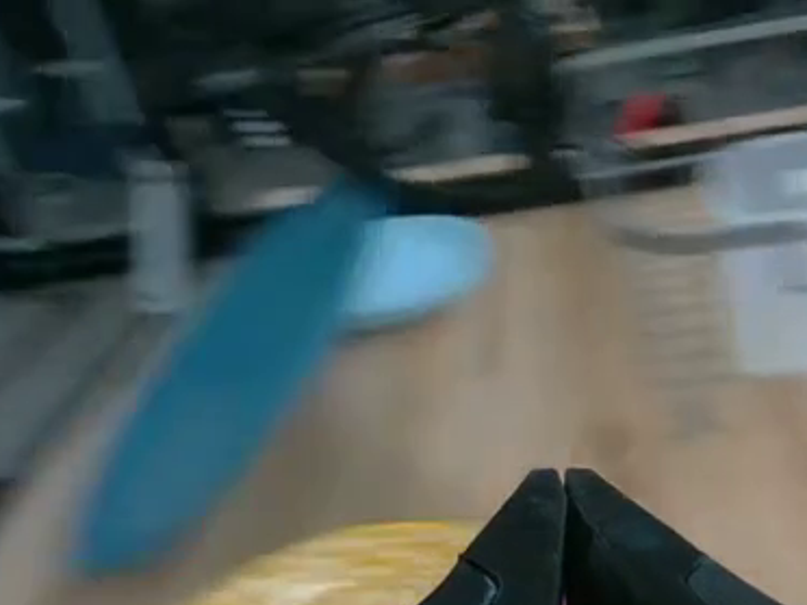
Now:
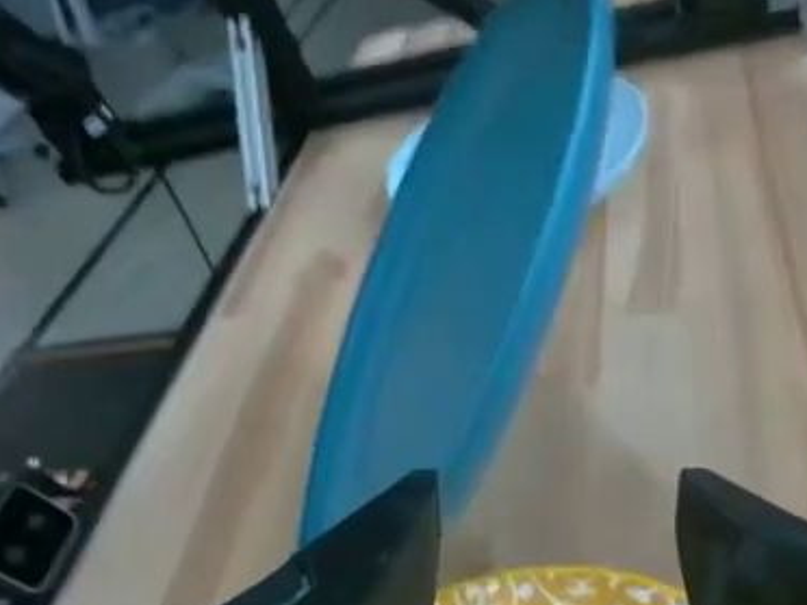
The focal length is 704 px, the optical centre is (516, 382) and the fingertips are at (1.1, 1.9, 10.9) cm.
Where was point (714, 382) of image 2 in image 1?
[525, 419]
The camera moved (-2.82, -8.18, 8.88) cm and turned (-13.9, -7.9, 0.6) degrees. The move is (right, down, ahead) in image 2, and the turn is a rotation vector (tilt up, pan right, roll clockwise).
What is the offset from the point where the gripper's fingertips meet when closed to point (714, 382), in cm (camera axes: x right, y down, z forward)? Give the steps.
Match in image 1: (525, 419)
Lens distortion: small
Corrected for the turn = (525, 419) rotated by (13.9, 7.9, -0.6) degrees = (624, 245)
Shift in y = 245 − 382 = -137 px
Pixels from centre = 245 − 382 = -137 px
Depth = (focal length × move down − pixels from centre × move ahead) / shift = (704 × (-8.18) − (-137) × 8.88) / (-137) = (-5758.72 − (-1216.56)) / (-137) = -4542.16 / (-137) = 33.2 cm
Right of the camera = (x − centre x) × depth / focal length = (714 − 516) × 33.2 / 704 = 9.3 cm
Down from the camera = (y − centre y) × depth / focal length = (382 − 382) × 33.2 / 704 = 0.0 cm
Offset = (right, down, depth) − fingertips = (9.3, 0.0, 33.2) − (1.1, 1.9, 10.9) = (8.2, -1.9, 22.3) cm
Between the fingers? no
